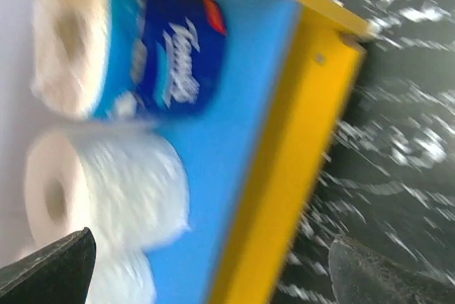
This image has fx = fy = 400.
How wide does the roll located at (103, 180) measure? -> ~96 mm
length the roll located at (103, 180) please -> ~144 mm
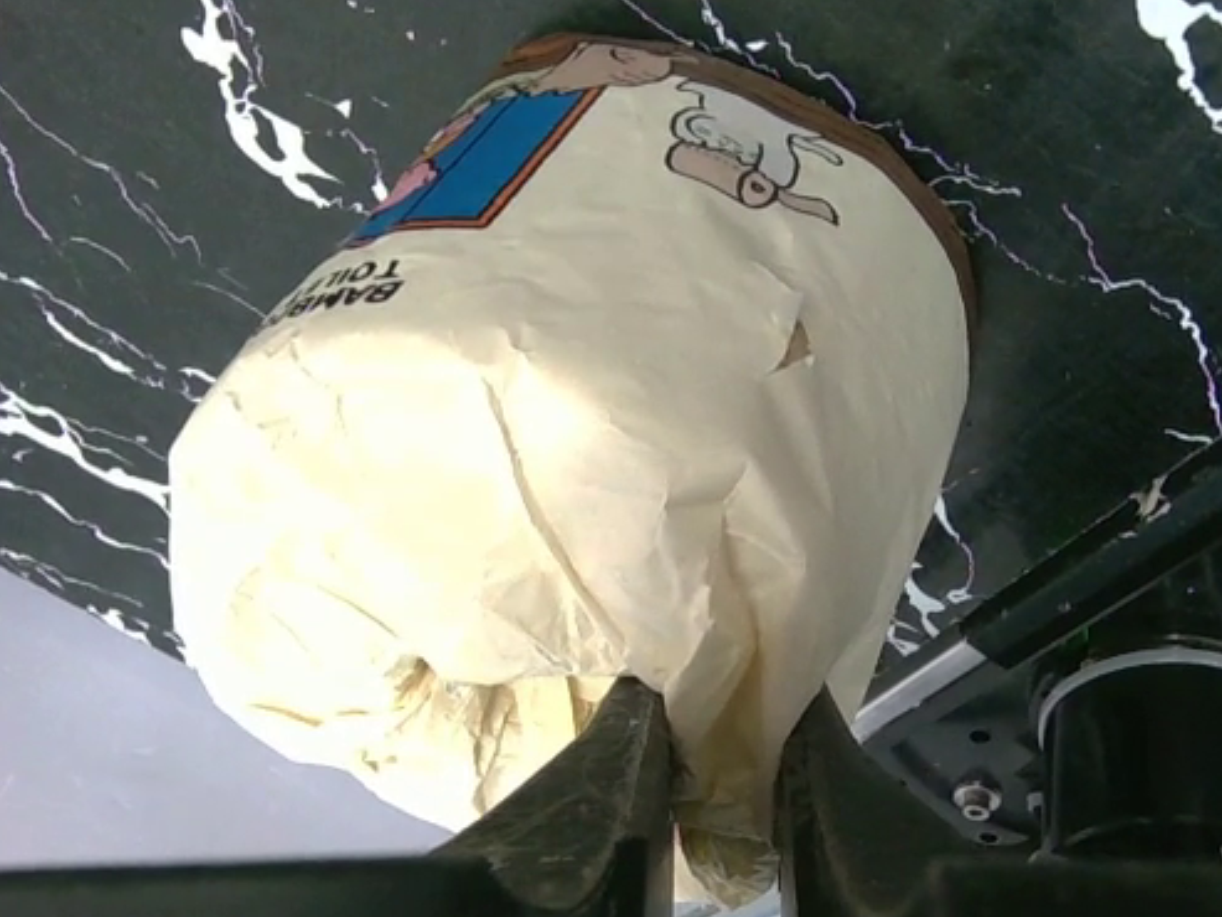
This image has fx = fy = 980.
How wide does the tan paper towel measure? -> ~88 mm
length the tan paper towel please -> ~137 mm
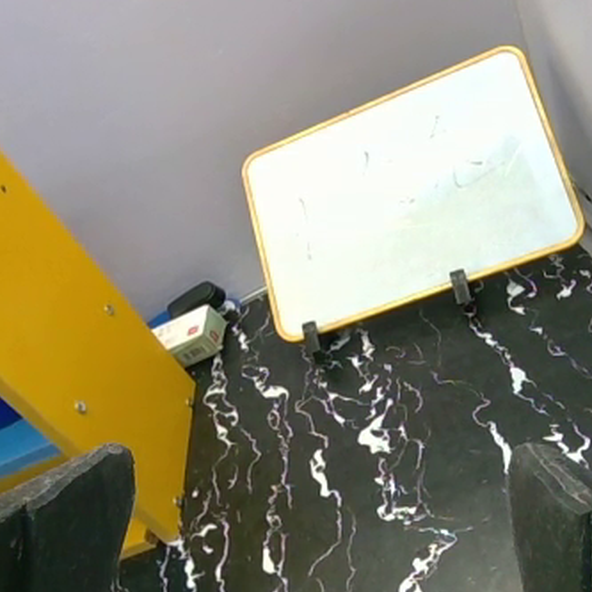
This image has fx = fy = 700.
length the whiteboard please -> ~294 mm
